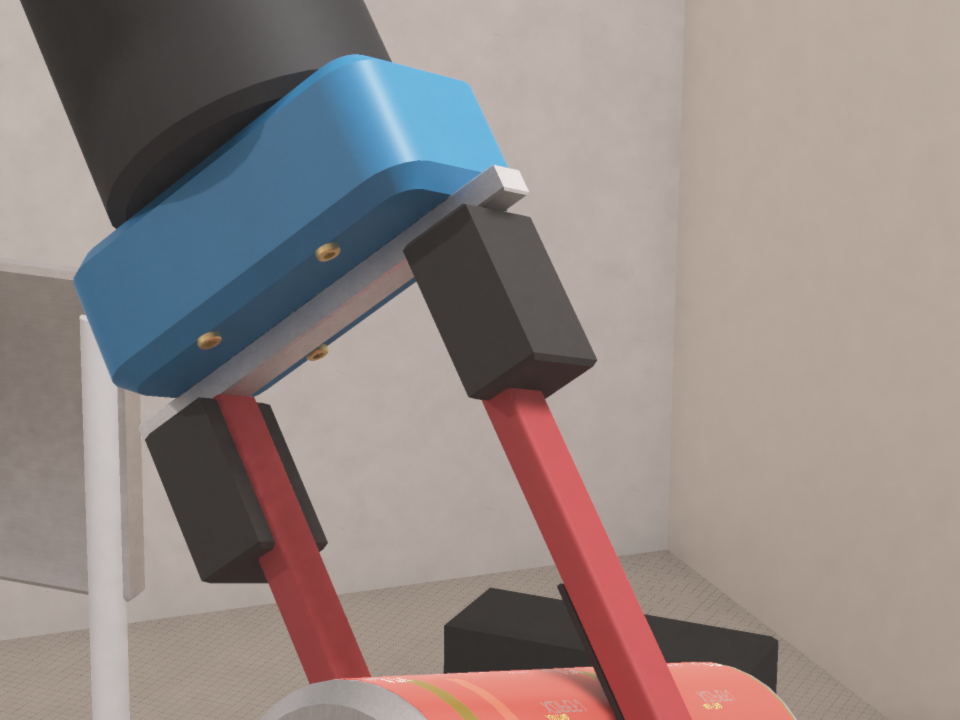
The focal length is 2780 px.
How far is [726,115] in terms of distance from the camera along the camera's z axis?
140.99 inches

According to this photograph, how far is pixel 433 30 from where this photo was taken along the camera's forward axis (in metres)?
3.54

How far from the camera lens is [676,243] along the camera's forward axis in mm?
3755

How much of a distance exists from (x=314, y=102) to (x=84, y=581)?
156.7cm

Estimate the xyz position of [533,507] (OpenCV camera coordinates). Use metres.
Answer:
(0.010, 0.028, 0.529)

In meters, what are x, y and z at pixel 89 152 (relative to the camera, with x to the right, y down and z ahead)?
(-0.080, -0.043, 0.572)

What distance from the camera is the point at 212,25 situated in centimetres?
55.4

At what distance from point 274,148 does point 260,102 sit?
0.01m

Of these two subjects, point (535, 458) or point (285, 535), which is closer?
point (535, 458)

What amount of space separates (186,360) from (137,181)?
0.04m

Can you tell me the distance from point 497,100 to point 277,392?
47.3cm

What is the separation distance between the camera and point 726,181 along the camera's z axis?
360.0 cm

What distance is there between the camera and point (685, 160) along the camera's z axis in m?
3.71

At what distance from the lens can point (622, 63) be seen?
3.65 metres

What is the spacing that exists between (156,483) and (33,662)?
27.7 cm

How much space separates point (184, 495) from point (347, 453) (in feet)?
10.13

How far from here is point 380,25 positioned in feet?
11.51

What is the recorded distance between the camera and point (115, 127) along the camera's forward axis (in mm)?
560

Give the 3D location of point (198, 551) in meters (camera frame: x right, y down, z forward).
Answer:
(-0.058, 0.039, 0.568)
